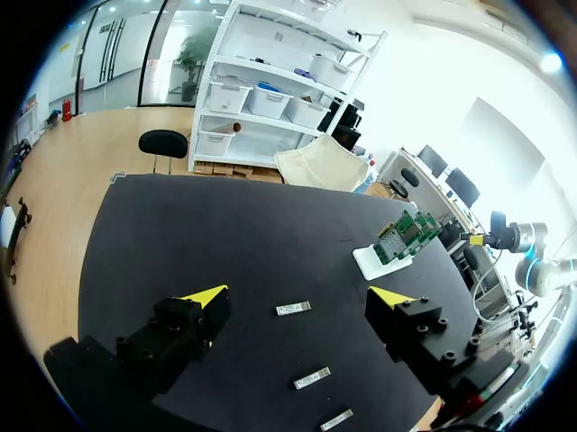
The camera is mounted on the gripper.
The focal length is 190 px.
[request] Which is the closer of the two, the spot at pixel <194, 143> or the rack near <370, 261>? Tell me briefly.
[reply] the rack near <370, 261>
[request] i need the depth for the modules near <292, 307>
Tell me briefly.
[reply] The modules near <292, 307> sits about 0.9 feet away.
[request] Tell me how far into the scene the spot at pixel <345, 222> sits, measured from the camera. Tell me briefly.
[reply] Close to 1.6 feet.
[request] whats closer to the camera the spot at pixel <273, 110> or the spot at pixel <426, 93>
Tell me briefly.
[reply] The spot at pixel <273, 110> is closest.
